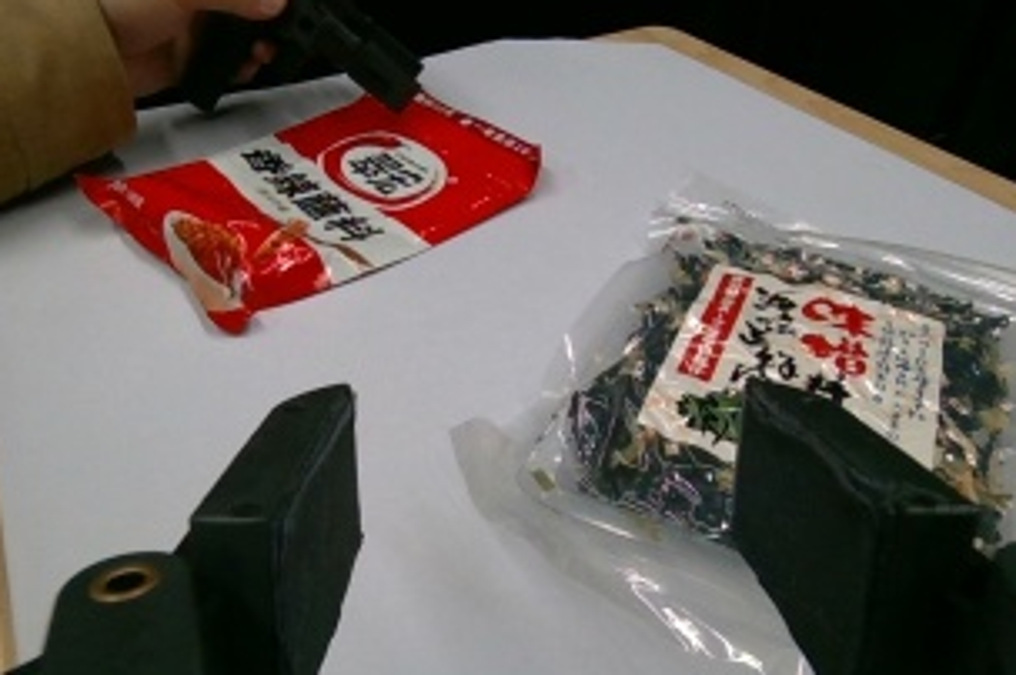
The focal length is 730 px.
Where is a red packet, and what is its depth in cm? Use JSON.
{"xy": [292, 212], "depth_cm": 37.9}
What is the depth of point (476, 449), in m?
0.265
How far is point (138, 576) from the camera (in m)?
0.066
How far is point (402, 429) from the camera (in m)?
0.284
